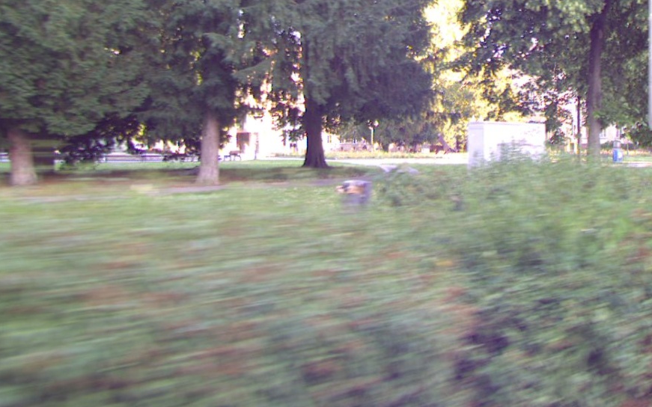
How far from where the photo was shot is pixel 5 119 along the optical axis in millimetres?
18248

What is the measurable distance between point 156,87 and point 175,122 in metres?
1.12

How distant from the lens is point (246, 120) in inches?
1030

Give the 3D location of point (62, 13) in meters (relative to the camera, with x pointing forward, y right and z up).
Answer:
(15.21, -5.14, 3.62)

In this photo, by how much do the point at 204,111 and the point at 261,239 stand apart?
12154mm

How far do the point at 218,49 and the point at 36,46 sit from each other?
4.69 m

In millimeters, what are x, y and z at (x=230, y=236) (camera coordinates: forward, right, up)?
(10532, -1271, -430)

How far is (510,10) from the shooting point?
1621 centimetres

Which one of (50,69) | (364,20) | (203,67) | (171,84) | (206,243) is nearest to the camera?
(206,243)

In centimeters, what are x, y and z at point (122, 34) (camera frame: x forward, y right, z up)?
(1947, -511, 416)

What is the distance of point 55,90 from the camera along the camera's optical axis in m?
17.1

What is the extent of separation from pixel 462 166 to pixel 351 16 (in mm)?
11550

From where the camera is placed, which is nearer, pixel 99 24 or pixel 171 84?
pixel 99 24

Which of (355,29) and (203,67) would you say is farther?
(203,67)

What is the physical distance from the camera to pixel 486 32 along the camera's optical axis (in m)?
19.9

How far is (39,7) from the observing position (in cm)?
1539

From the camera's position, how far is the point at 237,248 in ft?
31.4

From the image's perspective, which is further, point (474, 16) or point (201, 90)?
point (201, 90)

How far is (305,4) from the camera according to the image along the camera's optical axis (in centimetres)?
1854

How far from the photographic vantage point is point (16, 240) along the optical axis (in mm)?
9877

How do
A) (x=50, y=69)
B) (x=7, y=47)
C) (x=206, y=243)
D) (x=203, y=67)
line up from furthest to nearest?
1. (x=203, y=67)
2. (x=50, y=69)
3. (x=7, y=47)
4. (x=206, y=243)

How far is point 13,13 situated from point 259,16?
17.9 ft

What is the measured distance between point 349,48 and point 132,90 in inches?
222
